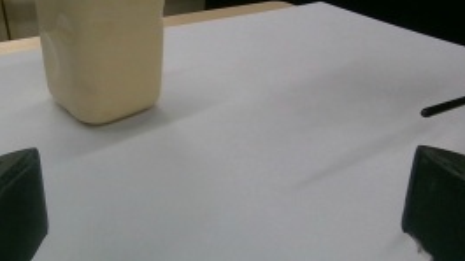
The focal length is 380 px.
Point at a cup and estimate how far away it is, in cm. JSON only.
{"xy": [99, 23], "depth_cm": 26.7}
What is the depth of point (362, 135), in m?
0.335
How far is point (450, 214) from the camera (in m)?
0.076
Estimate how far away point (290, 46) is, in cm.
51.1
